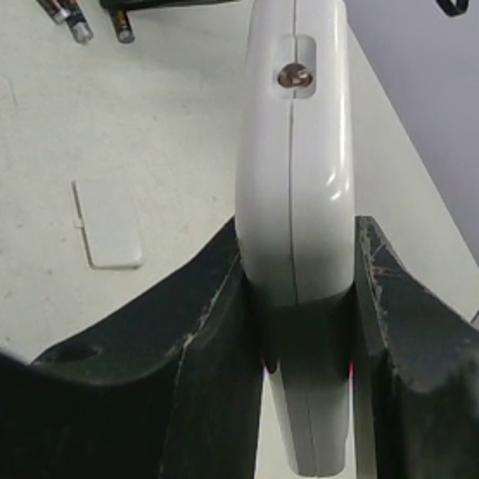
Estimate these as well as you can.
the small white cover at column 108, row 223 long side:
5.0cm
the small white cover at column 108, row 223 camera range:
35.6cm
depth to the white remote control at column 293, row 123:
10.0cm
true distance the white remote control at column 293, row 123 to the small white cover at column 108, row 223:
28.3cm
